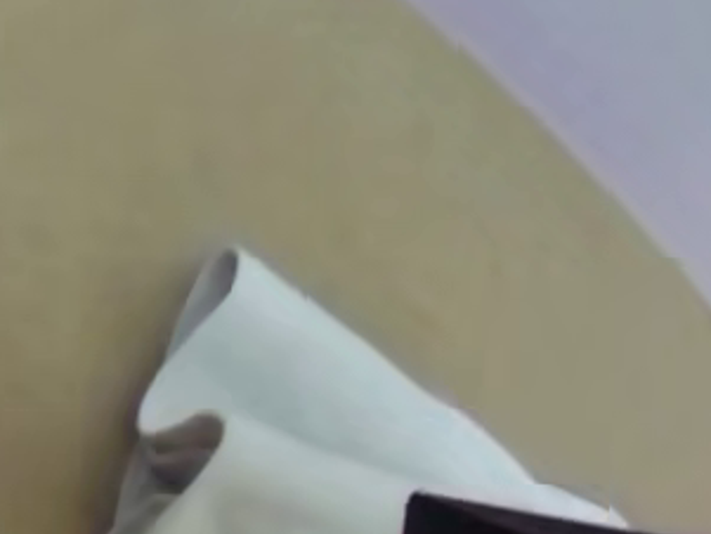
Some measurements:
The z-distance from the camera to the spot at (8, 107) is 8 in.
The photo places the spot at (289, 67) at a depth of 11 in.
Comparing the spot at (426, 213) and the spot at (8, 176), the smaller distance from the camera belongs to the spot at (8, 176).
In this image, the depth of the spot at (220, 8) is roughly 11 in.
